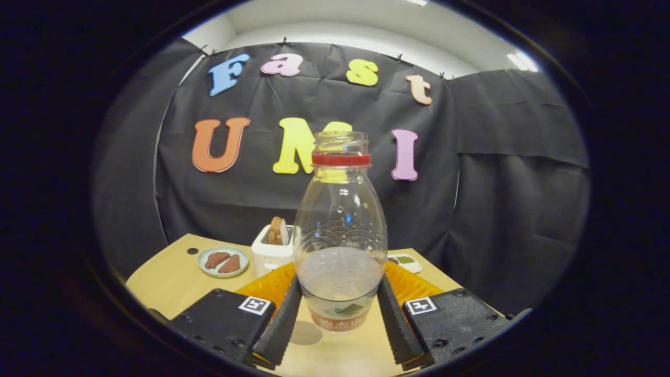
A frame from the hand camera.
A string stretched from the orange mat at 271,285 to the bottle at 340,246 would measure 5.7 centimetres.
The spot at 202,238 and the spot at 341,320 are 85.0 centimetres apart.
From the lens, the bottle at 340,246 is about 8.5 centimetres away.
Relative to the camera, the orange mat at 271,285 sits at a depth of 8.9 centimetres.
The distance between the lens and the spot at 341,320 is 9.7 centimetres.
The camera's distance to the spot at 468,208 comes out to 84.8 centimetres.
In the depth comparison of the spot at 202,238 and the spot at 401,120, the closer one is the spot at 202,238.
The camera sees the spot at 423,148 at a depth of 83.9 centimetres.
